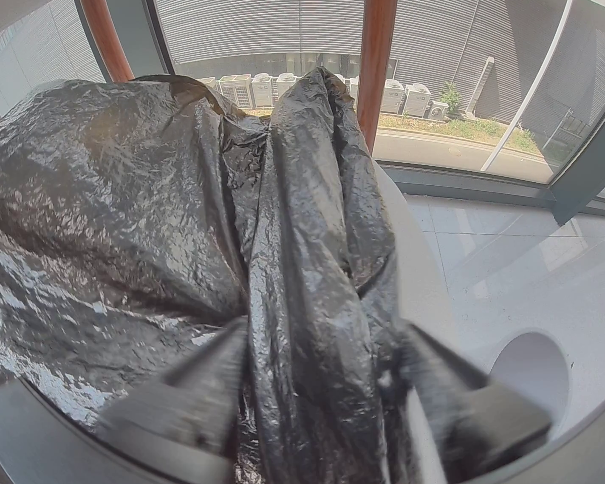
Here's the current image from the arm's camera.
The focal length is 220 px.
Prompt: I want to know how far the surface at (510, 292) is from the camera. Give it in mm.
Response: About 488 millimeters.

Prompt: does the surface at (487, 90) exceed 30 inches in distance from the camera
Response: Nope.

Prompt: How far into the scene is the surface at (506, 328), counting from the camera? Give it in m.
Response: About 0.45 meters.

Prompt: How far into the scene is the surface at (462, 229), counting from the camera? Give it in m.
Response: About 0.59 meters.

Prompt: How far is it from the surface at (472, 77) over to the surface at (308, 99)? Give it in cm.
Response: About 59 centimeters.

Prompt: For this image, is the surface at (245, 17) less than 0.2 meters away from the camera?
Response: Nope.

